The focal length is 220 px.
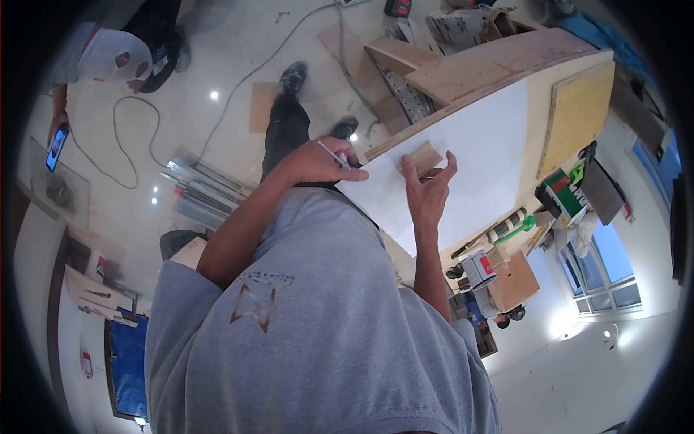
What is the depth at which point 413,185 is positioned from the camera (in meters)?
0.396

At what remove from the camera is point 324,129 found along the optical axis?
1187 millimetres

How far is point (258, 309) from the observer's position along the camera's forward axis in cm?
18.6

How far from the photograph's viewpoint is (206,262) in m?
0.282

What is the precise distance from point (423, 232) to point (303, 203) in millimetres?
244

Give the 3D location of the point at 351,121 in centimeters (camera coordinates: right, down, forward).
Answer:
(0.8, -61.6, 117.3)

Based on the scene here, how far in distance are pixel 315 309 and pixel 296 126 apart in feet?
1.844

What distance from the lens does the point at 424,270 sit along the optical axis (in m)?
0.412

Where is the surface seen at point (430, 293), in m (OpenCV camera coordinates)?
(0.158, 0.129, 0.408)

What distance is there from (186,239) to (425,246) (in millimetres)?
1265

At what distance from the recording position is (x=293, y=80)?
2.745 feet

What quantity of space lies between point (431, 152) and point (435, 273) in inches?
9.18

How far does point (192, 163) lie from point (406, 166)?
3.884 feet

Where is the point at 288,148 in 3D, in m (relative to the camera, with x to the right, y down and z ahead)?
(-0.163, -0.212, 0.543)

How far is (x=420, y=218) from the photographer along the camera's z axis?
1.300 feet

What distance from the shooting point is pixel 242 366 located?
13.8 cm

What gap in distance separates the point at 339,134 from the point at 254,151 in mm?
492

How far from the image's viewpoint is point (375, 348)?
0.178m
